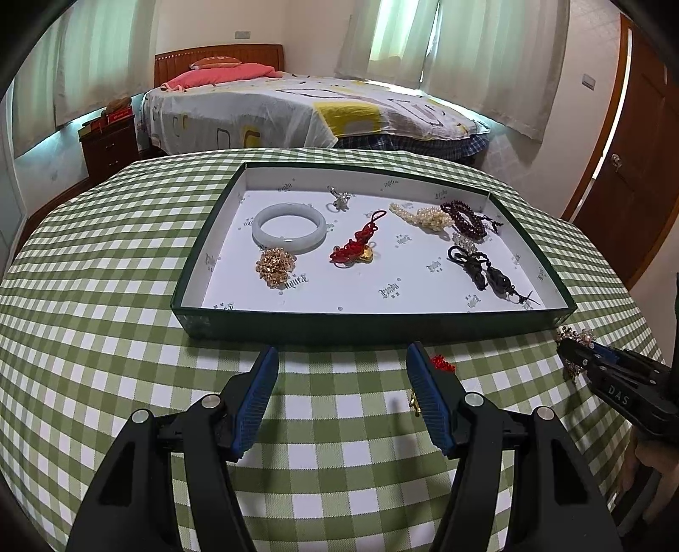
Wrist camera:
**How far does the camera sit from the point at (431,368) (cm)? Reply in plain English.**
Along the camera's viewing axis, the point at (431,368) is 9.3 centimeters out.

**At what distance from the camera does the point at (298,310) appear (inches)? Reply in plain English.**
The point at (298,310) has a depth from the camera of 7.0 inches.

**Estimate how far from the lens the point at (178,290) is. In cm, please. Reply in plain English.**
From where the picture was taken, the point at (178,290) is about 13.3 centimeters away.

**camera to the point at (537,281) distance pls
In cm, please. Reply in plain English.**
The point at (537,281) has a depth from the camera of 23.4 centimeters.

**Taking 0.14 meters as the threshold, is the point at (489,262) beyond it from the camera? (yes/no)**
yes

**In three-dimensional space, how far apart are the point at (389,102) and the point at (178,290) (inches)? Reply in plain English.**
The distance from the point at (389,102) to the point at (178,290) is 40.5 inches.

